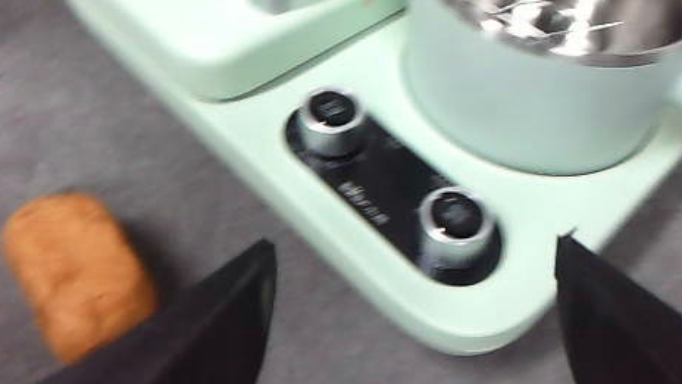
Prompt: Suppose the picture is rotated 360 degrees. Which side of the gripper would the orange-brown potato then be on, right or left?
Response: left

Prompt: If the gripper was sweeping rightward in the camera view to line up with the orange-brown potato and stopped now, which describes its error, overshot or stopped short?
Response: overshot

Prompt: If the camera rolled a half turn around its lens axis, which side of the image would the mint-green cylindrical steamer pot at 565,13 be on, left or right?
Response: left

